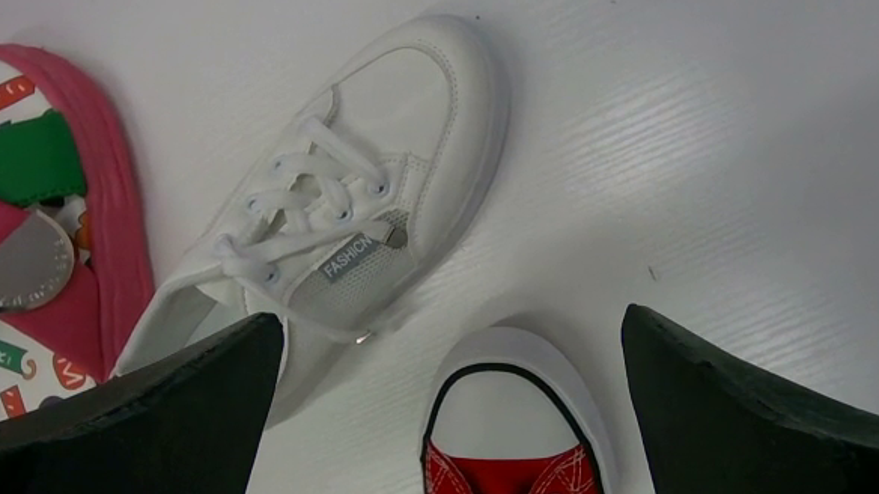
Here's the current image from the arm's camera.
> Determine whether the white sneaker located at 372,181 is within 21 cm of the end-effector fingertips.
Yes
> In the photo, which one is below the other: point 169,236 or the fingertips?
The fingertips
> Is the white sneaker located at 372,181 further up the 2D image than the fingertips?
Yes
